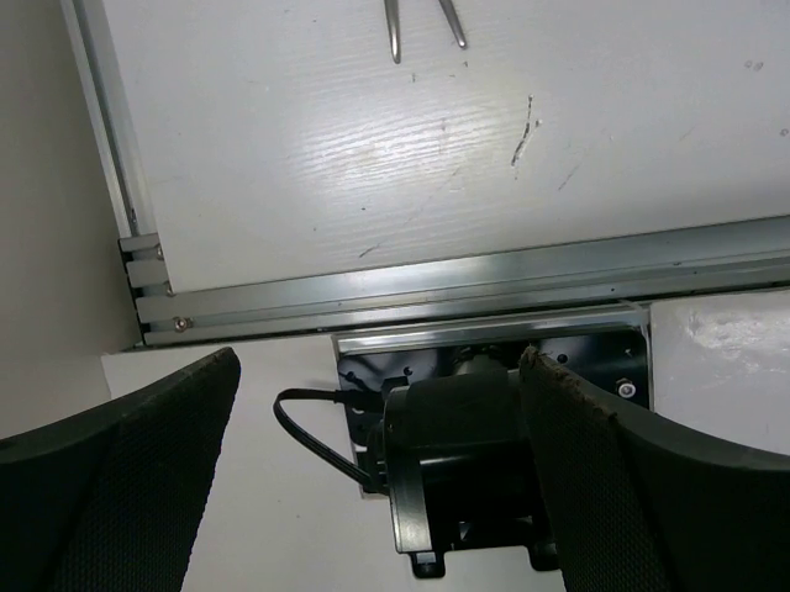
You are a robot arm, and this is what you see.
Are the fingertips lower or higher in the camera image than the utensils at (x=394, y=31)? lower
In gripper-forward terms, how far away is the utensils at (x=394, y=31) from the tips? 228 mm
